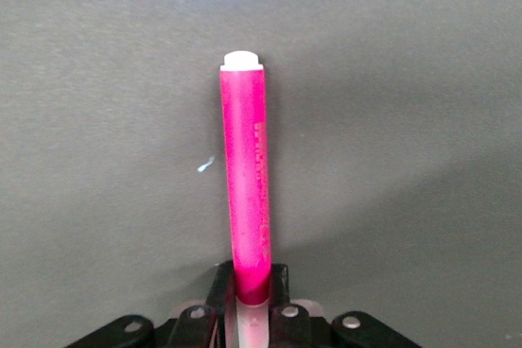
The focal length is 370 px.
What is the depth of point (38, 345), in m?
0.167
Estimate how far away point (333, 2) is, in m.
0.139
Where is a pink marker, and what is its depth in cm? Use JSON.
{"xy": [243, 207], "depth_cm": 13.7}
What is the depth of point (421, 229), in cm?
16.3
